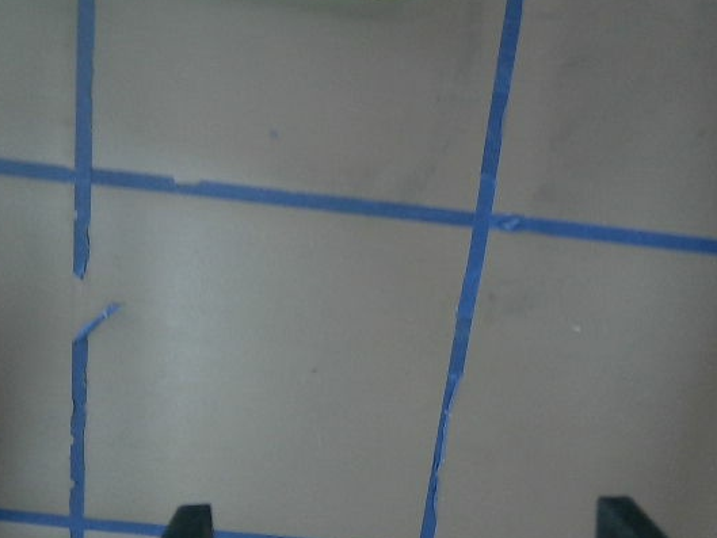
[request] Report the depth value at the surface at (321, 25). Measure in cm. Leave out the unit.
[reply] 36.3
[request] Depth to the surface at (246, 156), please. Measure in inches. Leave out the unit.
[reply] 14.9
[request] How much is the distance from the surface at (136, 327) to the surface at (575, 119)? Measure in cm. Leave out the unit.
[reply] 29.9
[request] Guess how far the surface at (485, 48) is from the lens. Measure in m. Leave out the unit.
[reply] 0.367
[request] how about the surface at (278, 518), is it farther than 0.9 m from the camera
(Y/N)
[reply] N.
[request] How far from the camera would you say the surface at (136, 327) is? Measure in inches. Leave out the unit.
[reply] 15.7
